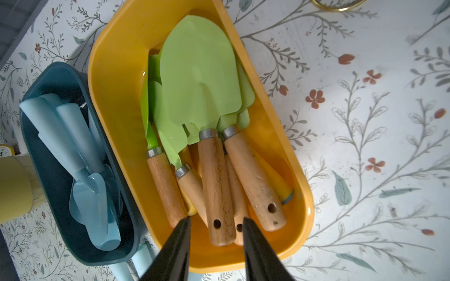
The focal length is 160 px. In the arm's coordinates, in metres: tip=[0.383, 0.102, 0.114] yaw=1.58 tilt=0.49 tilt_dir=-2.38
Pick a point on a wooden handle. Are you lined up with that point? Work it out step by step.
Wooden handle: pixel (216, 187)
Going straight down, the gripper lands at: (236, 196)
Gap right in the image: about -0.014 m
Gap up in the image: about 0.009 m
Image right, in the arm's axes = (cos(yaw), sin(yaw)) = (cos(1.58), sin(1.58)) = (-0.009, 1.000)
Image up, in the arm's axes = (-sin(yaw), cos(yaw)) = (-1.000, -0.009)
Move = gap right * image right + gap up * image up = -0.014 * (-0.009, 1.000) + 0.009 * (-1.000, -0.009) = (-0.009, -0.014) m
Goal = tip + move = (0.383, 0.102) + (-0.009, -0.014) = (0.374, 0.088) m
Length of the move = sqrt((-0.009)^2 + (-0.014)^2) = 0.017 m
Lined up (within 0.02 m)? 0.017 < 0.02, so yes
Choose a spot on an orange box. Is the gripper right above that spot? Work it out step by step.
Orange box: pixel (136, 31)
Going straight down, the gripper lands at: (236, 196)
Gap right in the image: about -0.114 m
Gap up in the image: about 0.147 m
Image right, in the arm's axes = (cos(yaw), sin(yaw)) = (cos(1.58), sin(1.58)) = (-0.009, 1.000)
Image up, in the arm's axes = (-sin(yaw), cos(yaw)) = (-1.000, -0.009)
Move = gap right * image right + gap up * image up = -0.114 * (-0.009, 1.000) + 0.147 * (-1.000, -0.009) = (-0.146, -0.115) m
Goal = tip + move = (0.383, 0.102) + (-0.146, -0.115) = (0.237, -0.013) m
Length of the move = sqrt((-0.146)^2 + (-0.115)^2) = 0.186 m
Lined up (within 0.02 m)? 0.186 >= 0.02, so no
